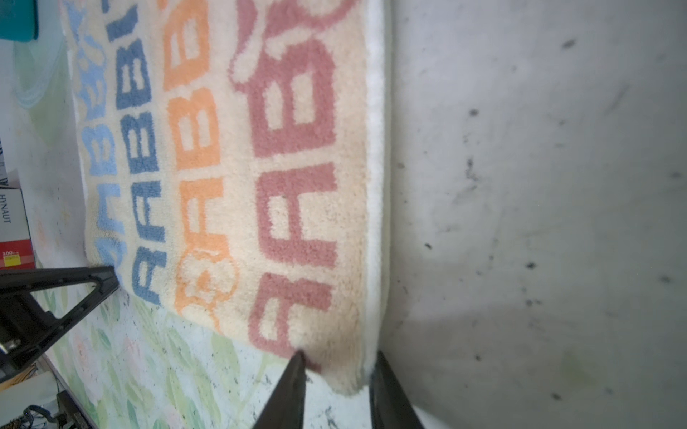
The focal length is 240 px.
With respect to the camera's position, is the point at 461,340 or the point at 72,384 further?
the point at 72,384

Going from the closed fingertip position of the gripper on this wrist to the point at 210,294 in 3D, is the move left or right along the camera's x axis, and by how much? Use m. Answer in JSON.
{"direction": "left", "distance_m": 0.067}

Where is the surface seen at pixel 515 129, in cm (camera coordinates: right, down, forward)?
(4.9, -2.5, 6.5)

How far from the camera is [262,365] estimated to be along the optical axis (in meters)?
0.131

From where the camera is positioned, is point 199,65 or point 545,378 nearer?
point 545,378

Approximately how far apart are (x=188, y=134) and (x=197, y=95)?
0.018 m

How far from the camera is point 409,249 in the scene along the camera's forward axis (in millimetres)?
84

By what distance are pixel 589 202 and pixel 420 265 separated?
0.045m

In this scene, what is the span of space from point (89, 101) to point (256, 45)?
0.192 m

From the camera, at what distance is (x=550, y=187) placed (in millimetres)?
63

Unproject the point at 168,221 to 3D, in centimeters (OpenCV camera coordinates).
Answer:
(-10.1, -0.3, 14.4)

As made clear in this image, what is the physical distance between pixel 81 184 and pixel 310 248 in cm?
27.7

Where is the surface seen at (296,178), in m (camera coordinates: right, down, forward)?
(-0.015, -0.017, 0.091)

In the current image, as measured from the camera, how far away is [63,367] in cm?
39.7

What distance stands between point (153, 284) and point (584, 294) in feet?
0.716

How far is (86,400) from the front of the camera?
34.6 cm

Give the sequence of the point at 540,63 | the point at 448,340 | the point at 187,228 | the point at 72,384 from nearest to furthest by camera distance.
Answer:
the point at 540,63 < the point at 448,340 < the point at 187,228 < the point at 72,384

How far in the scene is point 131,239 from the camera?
0.182 metres

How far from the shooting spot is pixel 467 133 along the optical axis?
71 mm

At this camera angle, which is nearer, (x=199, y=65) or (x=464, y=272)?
(x=464, y=272)

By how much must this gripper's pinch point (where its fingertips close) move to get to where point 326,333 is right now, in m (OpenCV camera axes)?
(-0.003, -0.010, 0.004)

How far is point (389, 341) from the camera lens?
0.092m

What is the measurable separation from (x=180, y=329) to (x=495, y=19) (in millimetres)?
224

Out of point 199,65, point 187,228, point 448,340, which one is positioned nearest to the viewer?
point 448,340

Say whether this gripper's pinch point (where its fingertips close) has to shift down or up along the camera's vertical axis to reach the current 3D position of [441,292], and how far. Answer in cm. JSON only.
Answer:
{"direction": "up", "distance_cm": 3.0}

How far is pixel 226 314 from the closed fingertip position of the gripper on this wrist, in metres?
0.064

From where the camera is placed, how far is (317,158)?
0.086 metres
